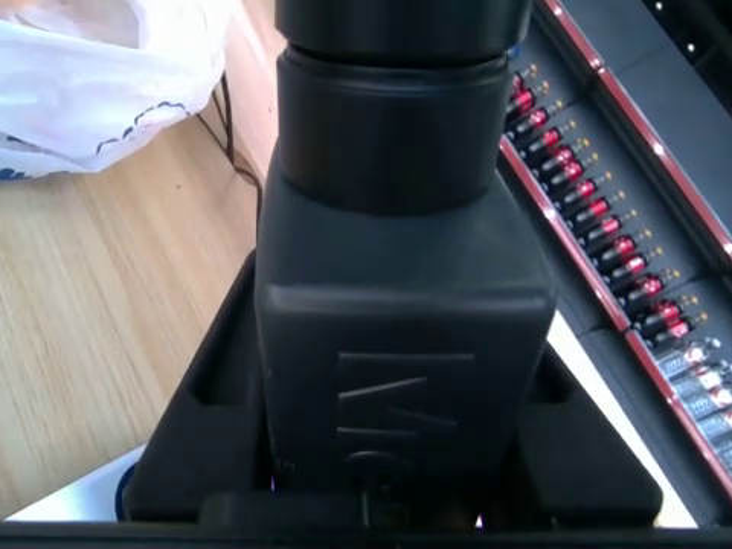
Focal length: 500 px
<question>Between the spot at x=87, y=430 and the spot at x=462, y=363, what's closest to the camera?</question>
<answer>the spot at x=462, y=363</answer>
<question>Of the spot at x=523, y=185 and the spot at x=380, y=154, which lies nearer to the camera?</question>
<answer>the spot at x=380, y=154</answer>
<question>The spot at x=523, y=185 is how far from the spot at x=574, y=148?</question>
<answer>0.21 m</answer>
